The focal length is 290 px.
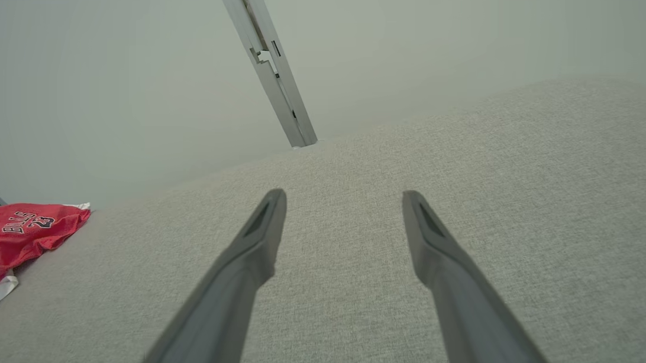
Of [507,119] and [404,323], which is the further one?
[507,119]

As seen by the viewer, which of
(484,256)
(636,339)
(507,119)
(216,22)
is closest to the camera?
(636,339)

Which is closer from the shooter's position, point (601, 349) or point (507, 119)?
point (601, 349)

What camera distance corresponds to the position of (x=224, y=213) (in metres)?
0.365

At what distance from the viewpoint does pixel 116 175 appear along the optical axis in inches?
33.90

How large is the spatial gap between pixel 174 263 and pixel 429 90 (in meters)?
0.646

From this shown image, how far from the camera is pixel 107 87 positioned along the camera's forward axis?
0.717m

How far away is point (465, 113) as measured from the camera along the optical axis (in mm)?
389

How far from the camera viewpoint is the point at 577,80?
0.379 metres

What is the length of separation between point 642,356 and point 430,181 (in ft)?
0.605

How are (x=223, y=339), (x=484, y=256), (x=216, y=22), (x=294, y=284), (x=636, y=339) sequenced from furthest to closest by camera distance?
(x=216, y=22)
(x=294, y=284)
(x=484, y=256)
(x=636, y=339)
(x=223, y=339)

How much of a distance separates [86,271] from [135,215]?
105mm

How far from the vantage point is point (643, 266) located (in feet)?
0.536

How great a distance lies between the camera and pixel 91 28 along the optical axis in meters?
0.643

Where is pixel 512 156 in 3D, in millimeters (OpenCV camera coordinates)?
(187, -25, 278)

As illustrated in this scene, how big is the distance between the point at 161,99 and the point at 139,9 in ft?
0.656

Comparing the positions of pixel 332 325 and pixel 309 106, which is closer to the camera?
pixel 332 325

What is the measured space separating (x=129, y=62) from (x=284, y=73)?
363mm

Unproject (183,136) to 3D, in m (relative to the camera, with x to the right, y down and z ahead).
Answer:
(-0.372, -0.119, 0.787)

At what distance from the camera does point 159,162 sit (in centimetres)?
83.4

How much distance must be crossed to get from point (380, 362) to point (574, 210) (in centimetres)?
18.1

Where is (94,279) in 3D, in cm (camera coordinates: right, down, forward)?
(-26.9, 11.6, 34.9)

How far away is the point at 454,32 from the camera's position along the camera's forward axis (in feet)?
2.052
